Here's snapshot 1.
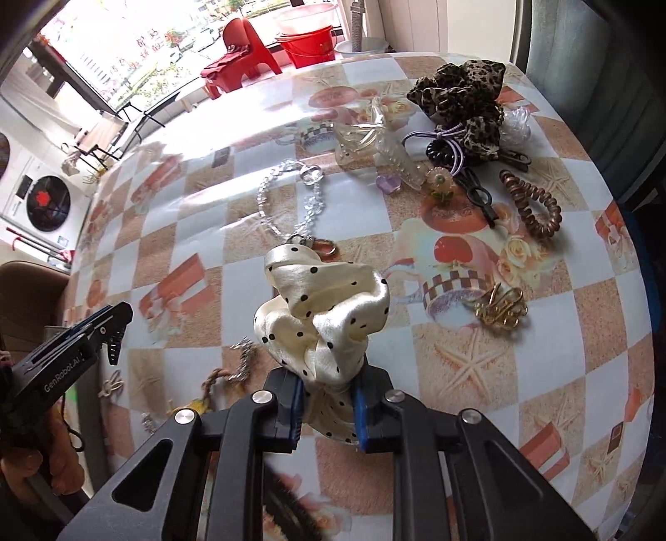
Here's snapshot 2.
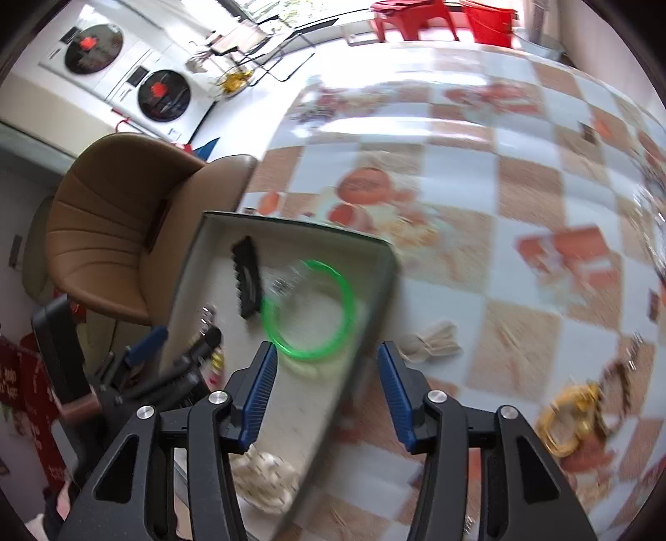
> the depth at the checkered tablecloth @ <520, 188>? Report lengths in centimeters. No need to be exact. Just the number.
15
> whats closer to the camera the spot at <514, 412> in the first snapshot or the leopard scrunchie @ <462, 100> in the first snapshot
spot at <514, 412> in the first snapshot
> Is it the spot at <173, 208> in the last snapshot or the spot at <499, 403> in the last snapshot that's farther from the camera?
spot at <173, 208> in the last snapshot
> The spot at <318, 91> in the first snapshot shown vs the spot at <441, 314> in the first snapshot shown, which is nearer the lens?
spot at <441, 314> in the first snapshot shown
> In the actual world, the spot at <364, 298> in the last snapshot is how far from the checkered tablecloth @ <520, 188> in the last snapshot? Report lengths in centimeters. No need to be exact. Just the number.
16
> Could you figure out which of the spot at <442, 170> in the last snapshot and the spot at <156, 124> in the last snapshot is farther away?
spot at <156, 124> in the last snapshot
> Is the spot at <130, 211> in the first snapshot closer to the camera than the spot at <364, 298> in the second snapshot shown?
Nope
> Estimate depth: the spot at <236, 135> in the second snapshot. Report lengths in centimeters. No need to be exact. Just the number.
136
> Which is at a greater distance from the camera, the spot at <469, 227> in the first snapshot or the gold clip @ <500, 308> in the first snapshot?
spot at <469, 227> in the first snapshot
